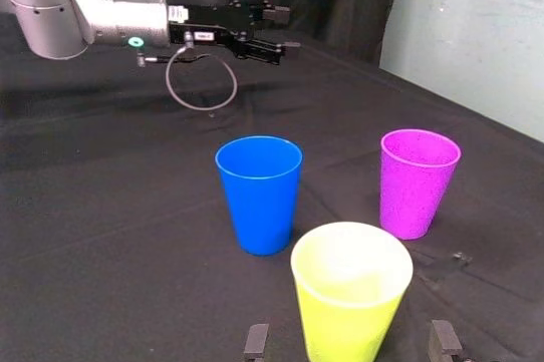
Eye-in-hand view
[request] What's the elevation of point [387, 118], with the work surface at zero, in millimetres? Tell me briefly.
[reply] Its height is 0 millimetres.
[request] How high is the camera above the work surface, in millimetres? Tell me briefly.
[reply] The camera is at 227 millimetres.
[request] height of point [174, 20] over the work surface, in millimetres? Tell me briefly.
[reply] Its height is 125 millimetres.
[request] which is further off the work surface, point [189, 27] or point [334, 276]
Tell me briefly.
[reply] It's point [189, 27].
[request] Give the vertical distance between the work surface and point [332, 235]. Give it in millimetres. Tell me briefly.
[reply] Its height is 79 millimetres.
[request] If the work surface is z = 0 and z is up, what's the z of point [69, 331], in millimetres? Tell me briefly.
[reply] It's 0 millimetres up.
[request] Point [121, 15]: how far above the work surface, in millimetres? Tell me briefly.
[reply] It's 132 millimetres up.
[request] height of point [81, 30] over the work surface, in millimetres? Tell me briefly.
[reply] Its height is 115 millimetres.
